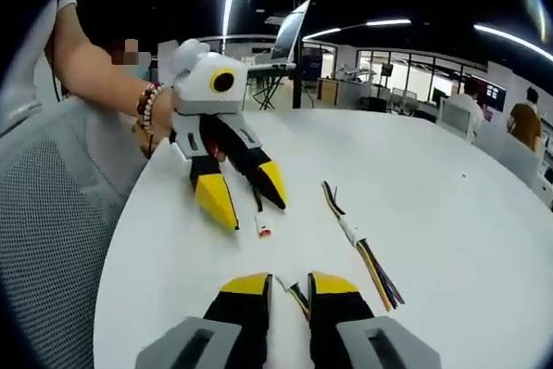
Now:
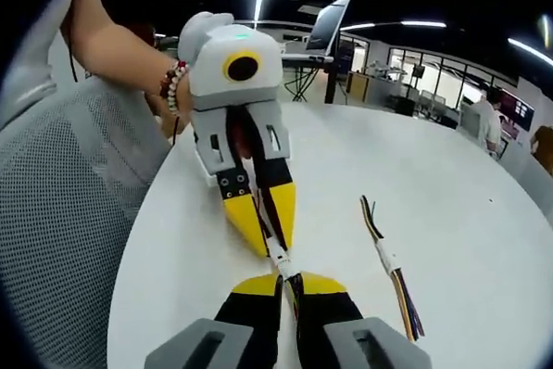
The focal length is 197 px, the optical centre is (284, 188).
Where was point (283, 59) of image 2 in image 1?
[249, 71]
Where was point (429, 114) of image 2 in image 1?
[402, 110]
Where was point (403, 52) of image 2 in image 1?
[371, 53]
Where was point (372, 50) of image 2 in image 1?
[340, 55]
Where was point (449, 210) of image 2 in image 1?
[418, 187]
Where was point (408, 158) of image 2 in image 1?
[372, 147]
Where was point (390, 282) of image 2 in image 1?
[357, 253]
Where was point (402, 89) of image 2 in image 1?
[373, 89]
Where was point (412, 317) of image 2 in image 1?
[386, 285]
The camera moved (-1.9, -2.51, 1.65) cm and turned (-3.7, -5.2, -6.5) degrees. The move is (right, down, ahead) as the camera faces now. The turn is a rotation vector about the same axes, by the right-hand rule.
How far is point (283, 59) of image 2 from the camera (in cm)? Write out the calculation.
Match in image 1: (249, 71)
Lens distortion: too large to triangulate
Depth by eye ≈ 48.5 cm
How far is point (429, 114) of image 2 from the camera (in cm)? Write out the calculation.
Match in image 1: (402, 110)
Lens distortion: too large to triangulate
Depth by eye ≈ 392.6 cm
